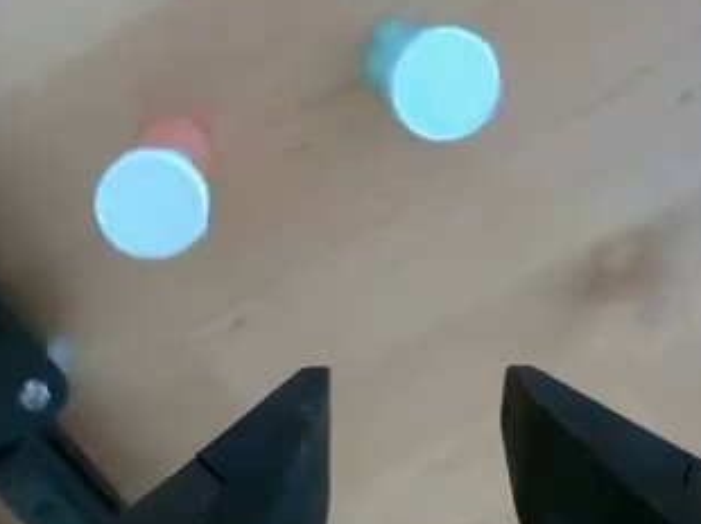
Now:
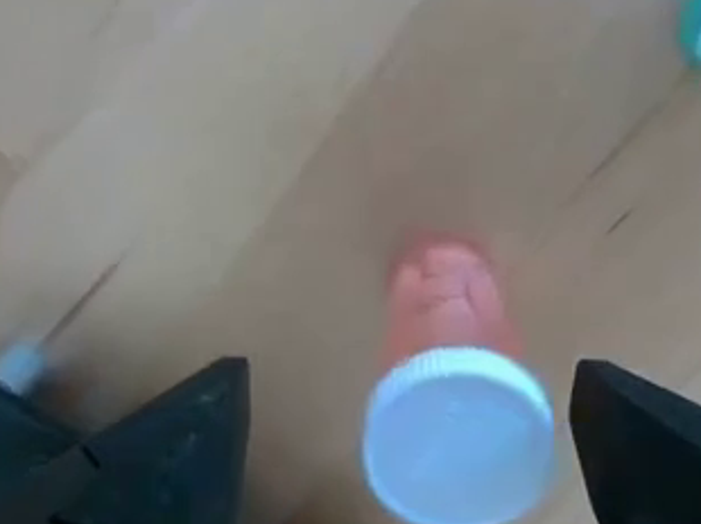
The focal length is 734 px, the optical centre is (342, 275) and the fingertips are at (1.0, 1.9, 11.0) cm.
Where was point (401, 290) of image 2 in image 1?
[145, 137]
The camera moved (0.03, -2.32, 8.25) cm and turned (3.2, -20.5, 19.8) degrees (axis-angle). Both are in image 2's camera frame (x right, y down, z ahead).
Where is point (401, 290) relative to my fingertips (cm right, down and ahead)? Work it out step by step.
In image 1: (145, 137)
Lens distortion: small
Corrected for the turn = (145, 137) rotated by (-3.2, 20.5, -19.8) degrees = (381, 210)
Shift in y = 210 − 290 = -80 px
Pixels from centre = 210 − 275 = -65 px
Depth = (focal length × move down − pixels from centre × move ahead) / shift = (734 × (-2.32) − (-65) × 8.25) / (-80) = (-1702.88 − (-536.25)) / (-80) = -1166.63 / (-80) = 14.6 cm
Right of the camera = (x − centre x) × depth / focal length = (401 − 342) × 14.6 / 734 = 1.2 cm
Down from the camera = (y − centre y) × depth / focal length = (290 − 275) × 14.6 / 734 = 0.3 cm
Offset = (right, down, depth) − fingertips = (1.2, 0.3, 14.6) − (1.0, 1.9, 11.0) = (0.2, -1.6, 3.6) cm
Between the fingers? no
